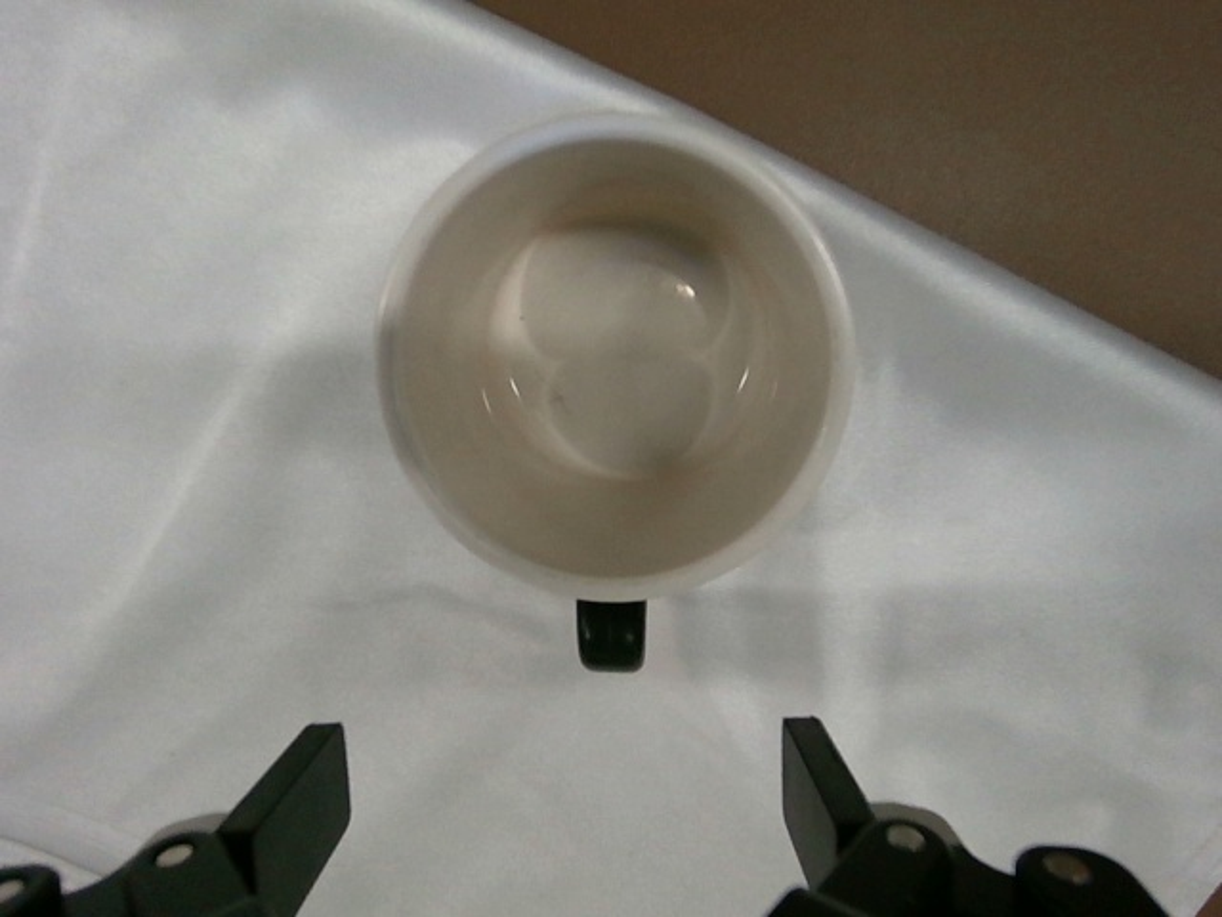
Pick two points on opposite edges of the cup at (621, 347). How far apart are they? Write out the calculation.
Actual size ~ 13.7 cm
Edges: (441, 519), (786, 191)
Apparent size = sqrt((786 - 441)**2 + (519 - 191)**2) = 476 px
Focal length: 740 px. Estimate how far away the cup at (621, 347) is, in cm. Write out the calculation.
Distance = focal length * actual size / apparent size = 740 * 13.7 / 476 = 21.3 cm
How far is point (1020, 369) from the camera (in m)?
0.226
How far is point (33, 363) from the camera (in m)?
0.246
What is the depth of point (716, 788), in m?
0.261
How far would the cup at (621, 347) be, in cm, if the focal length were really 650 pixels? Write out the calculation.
Distance = focal length * actual size / apparent size = 650 * 13.7 / 476 = 18.7 cm
